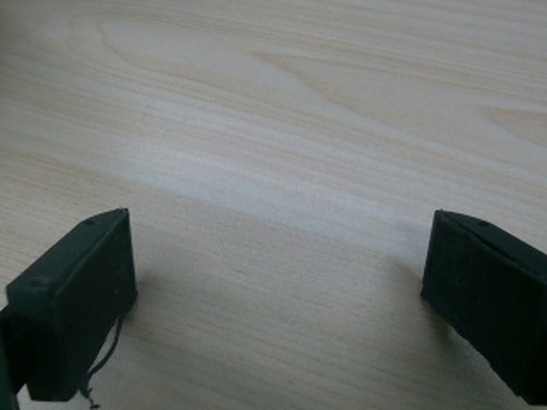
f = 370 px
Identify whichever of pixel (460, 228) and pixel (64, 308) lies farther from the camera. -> pixel (460, 228)
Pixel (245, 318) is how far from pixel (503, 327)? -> 58 mm
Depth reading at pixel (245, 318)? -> 100 mm
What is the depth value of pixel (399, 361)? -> 98 mm
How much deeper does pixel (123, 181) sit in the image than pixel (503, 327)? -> 47 mm
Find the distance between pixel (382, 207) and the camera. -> 119 mm
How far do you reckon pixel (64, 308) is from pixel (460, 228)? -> 79 mm
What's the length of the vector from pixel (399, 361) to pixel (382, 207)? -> 45 mm
